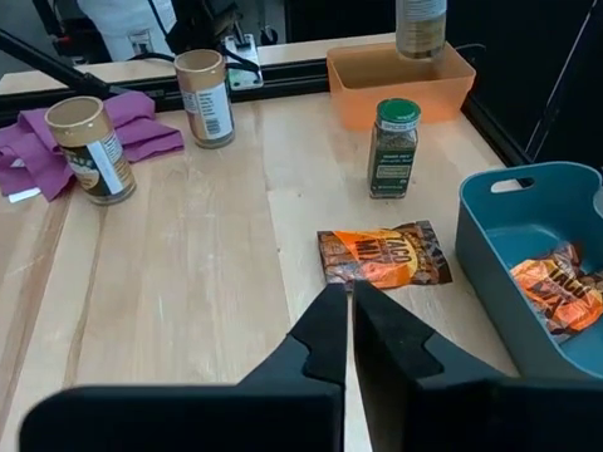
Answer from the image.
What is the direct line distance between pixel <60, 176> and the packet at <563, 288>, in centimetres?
My estimate is 56.1 centimetres.

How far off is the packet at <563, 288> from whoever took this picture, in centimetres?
About 36.1 centimetres.

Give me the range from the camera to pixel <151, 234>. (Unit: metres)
Somewhere near 0.447 metres.

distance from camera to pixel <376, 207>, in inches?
Estimated at 18.3 inches.

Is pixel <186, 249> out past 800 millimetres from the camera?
nope

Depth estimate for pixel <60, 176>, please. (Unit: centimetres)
49.6 centimetres from the camera.

